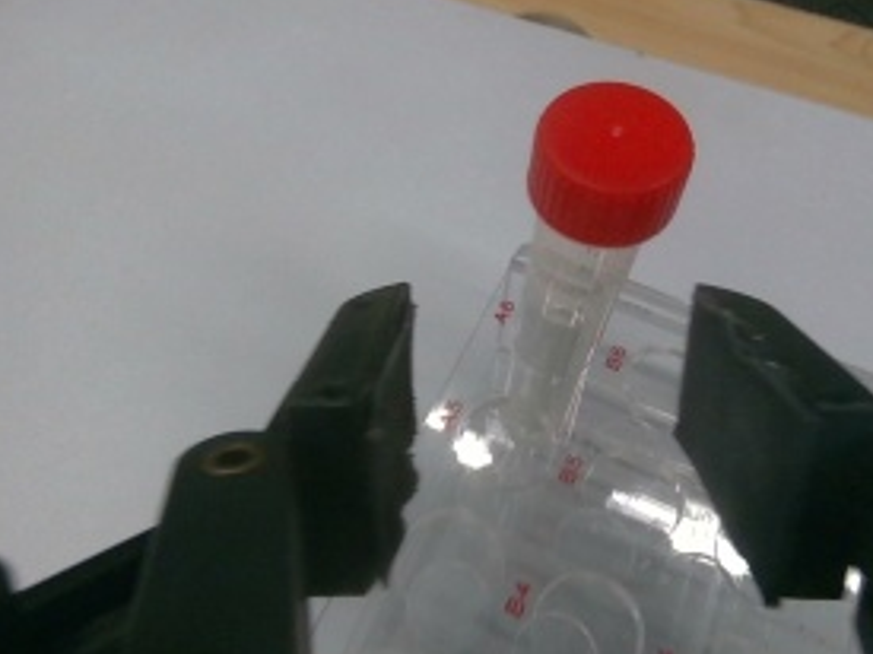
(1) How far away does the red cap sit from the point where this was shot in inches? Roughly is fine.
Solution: 3
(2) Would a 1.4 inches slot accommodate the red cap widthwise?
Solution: yes
